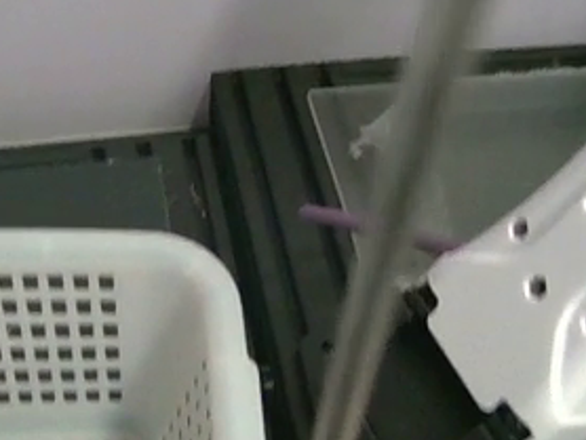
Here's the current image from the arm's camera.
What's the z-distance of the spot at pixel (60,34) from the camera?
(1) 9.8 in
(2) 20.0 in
2
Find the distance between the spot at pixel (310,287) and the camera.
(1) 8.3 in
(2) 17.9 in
2
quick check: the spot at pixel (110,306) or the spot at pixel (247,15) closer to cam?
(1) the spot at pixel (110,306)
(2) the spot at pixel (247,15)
1
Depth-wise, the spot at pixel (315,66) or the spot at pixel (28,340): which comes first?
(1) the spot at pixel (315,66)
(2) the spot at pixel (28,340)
2
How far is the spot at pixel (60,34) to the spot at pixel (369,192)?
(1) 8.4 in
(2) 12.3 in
1
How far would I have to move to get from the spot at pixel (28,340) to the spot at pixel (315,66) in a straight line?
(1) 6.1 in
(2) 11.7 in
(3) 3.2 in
2
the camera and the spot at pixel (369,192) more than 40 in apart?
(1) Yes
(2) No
2
